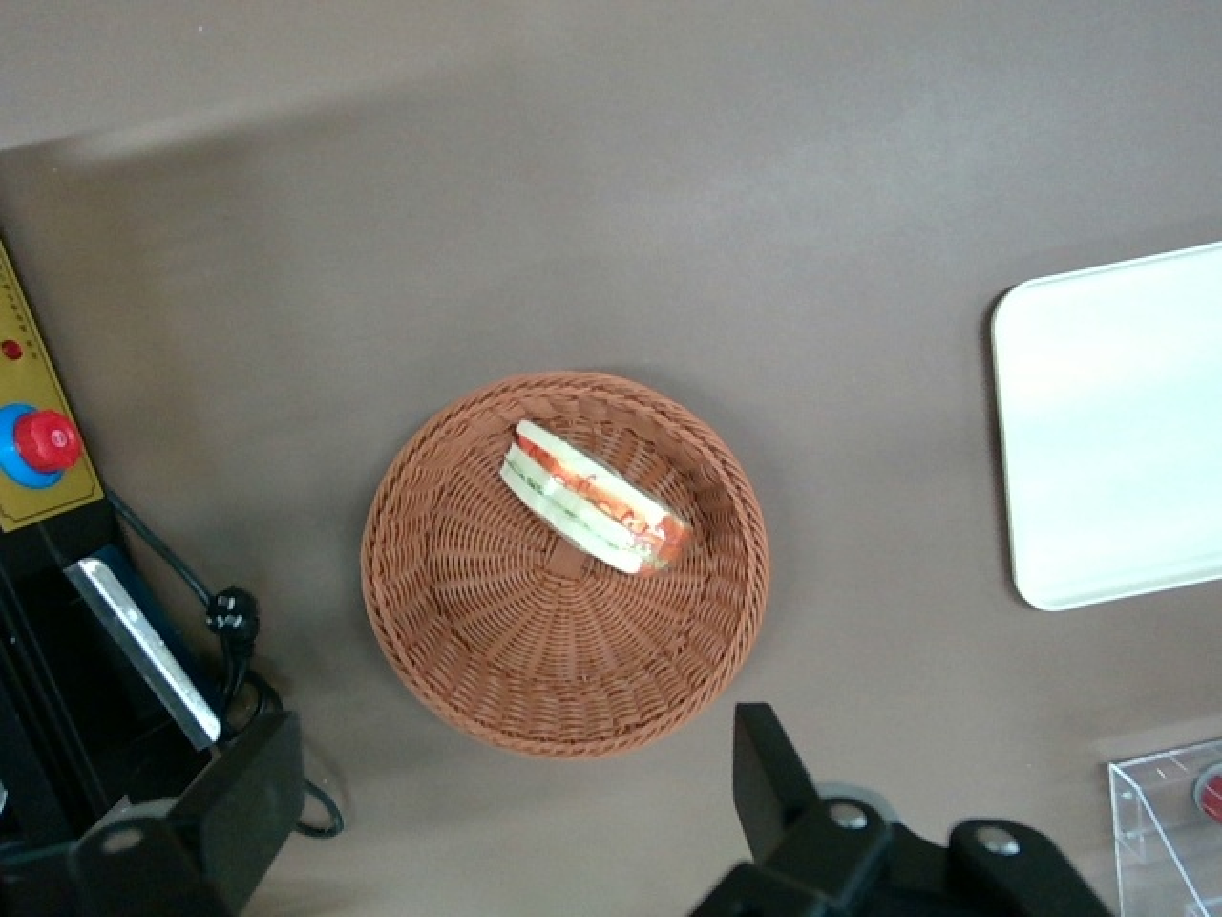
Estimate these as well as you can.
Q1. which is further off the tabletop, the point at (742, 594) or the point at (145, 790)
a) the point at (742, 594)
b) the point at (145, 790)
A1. b

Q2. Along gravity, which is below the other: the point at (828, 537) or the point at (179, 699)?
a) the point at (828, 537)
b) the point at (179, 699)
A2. a

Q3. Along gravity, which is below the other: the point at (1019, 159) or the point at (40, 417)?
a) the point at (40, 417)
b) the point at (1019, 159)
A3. b

